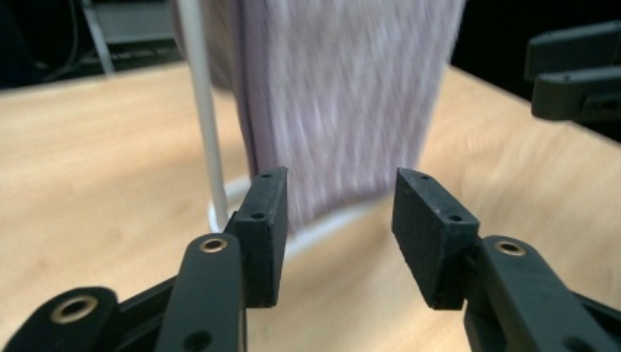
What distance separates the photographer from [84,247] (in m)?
0.209

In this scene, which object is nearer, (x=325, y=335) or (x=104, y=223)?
(x=325, y=335)

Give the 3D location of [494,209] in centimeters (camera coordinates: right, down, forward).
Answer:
(16.0, 2.8, 27.6)

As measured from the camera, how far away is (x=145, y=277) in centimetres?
19.7

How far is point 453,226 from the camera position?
0.230ft

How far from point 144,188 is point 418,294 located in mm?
219

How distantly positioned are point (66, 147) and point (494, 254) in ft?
1.100

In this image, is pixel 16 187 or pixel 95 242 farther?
pixel 16 187

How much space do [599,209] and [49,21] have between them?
204.1cm

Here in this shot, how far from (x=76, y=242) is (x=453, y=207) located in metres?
0.236

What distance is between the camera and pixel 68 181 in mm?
250

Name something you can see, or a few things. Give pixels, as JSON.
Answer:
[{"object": "white wire rack", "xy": [199, 110]}, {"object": "towel", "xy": [337, 94]}]

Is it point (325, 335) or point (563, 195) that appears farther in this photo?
point (563, 195)

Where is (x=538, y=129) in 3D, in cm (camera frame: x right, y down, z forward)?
(27.8, -5.7, 38.5)

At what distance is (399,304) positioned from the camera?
202 mm

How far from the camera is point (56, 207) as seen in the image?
0.755ft

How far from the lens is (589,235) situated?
26.4cm

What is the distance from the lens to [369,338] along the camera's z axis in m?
0.185
